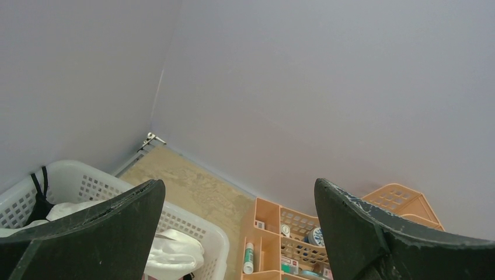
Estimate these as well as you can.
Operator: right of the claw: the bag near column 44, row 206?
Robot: No
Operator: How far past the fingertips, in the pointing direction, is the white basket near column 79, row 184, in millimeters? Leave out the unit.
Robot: 168
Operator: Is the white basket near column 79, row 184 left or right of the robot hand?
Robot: left
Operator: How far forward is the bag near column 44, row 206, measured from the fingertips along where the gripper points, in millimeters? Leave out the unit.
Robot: 115
